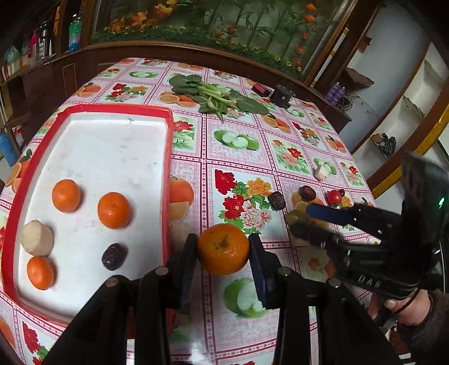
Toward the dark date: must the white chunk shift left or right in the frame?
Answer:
Left
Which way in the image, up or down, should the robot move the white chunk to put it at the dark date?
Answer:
Down
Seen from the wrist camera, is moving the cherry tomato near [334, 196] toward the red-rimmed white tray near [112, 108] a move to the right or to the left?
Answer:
Left
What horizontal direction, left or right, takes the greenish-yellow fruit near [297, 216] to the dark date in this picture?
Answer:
Left
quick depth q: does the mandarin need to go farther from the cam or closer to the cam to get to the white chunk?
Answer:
Farther
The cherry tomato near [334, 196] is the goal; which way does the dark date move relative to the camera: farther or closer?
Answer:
Farther
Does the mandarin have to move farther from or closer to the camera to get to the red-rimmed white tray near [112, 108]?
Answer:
Farther
